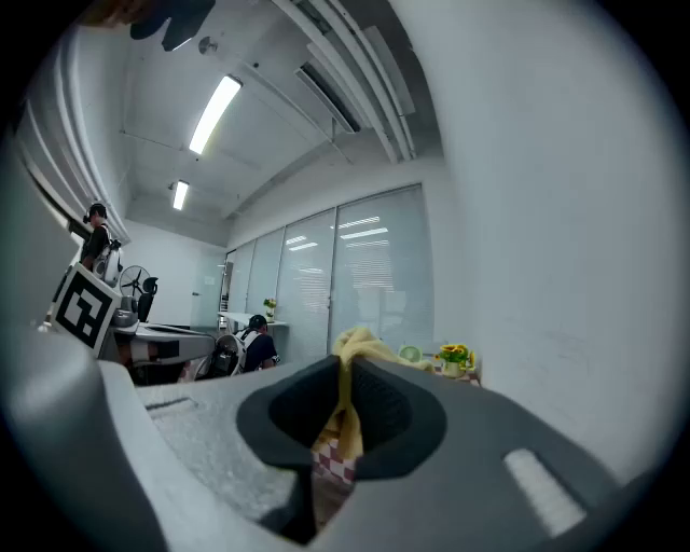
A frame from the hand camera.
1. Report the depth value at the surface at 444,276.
That's 123.4 centimeters.
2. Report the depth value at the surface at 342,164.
That's 216.7 centimeters.
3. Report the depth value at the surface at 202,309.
That's 326.2 centimeters.
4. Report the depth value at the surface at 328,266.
That's 194.8 centimeters.
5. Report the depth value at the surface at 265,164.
That's 241.5 centimeters.
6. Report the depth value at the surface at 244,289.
That's 304.5 centimeters.
